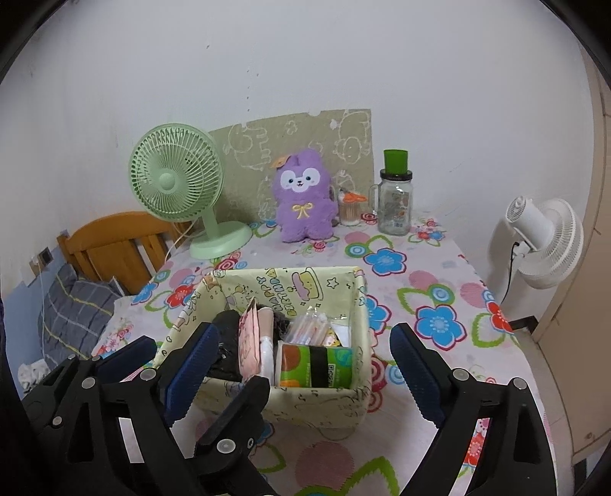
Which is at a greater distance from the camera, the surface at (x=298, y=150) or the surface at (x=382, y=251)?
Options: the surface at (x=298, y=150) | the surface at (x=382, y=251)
the surface at (x=298, y=150)
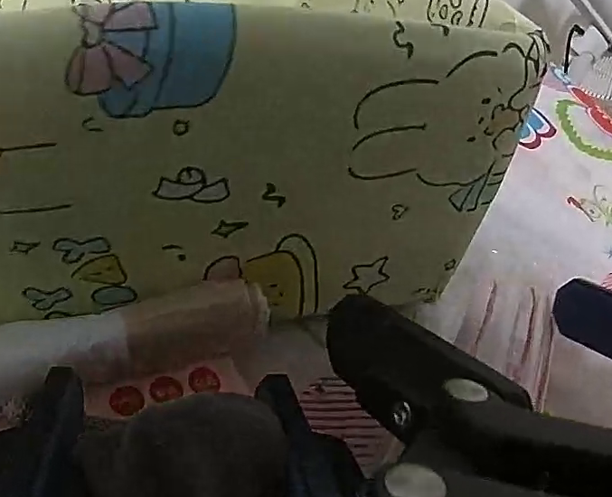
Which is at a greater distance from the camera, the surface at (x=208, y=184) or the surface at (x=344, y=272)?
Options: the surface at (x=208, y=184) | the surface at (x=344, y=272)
the surface at (x=344, y=272)
